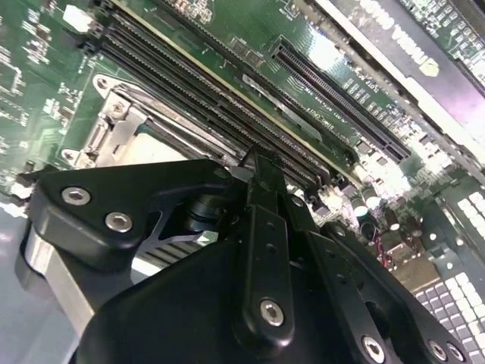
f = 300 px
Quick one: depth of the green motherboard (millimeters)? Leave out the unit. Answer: 163
